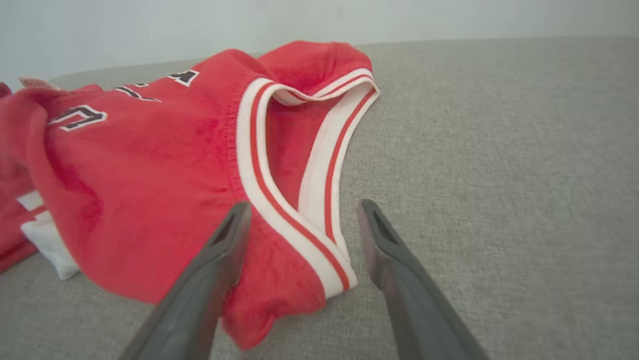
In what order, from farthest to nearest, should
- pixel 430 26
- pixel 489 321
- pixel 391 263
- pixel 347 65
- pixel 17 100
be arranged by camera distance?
pixel 430 26 → pixel 347 65 → pixel 17 100 → pixel 489 321 → pixel 391 263

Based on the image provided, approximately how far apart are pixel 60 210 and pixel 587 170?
0.885 feet

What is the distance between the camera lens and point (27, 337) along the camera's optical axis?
0.123m

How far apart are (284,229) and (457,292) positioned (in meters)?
0.079

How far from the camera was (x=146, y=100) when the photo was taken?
0.163 metres

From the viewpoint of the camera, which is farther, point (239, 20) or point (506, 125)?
point (239, 20)

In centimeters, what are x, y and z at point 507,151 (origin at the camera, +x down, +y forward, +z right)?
(-1.7, 16.0, 11.1)

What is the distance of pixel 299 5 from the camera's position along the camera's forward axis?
47.3 centimetres

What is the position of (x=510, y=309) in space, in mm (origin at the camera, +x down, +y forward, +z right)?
(52, 105, 78)

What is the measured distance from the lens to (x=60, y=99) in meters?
0.163

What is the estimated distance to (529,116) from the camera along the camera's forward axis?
18.0cm

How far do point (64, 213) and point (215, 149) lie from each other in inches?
3.01

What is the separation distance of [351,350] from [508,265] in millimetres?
78

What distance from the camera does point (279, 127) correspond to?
0.188m

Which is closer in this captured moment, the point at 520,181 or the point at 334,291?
the point at 334,291

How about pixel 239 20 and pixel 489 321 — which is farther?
pixel 239 20

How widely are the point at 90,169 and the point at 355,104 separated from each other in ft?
0.556

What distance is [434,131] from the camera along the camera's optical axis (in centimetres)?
18.0

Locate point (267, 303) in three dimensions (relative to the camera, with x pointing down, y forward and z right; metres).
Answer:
(0.046, 0.096, -0.019)

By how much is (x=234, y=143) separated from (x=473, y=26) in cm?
47.0

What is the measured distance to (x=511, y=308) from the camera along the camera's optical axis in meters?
0.105

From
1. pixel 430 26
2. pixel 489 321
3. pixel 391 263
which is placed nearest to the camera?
pixel 391 263

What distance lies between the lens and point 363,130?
0.191 meters
